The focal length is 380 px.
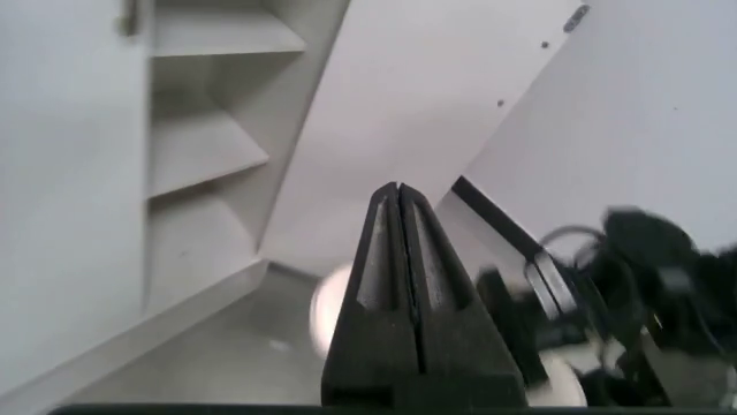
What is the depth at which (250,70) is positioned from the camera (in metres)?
0.467
